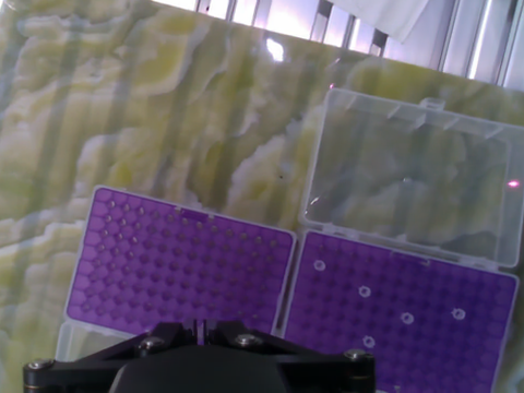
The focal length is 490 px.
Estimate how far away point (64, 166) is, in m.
0.337
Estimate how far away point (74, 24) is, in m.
0.335
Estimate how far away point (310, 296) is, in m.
0.285
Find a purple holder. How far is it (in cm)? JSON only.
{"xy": [415, 309], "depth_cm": 28.2}
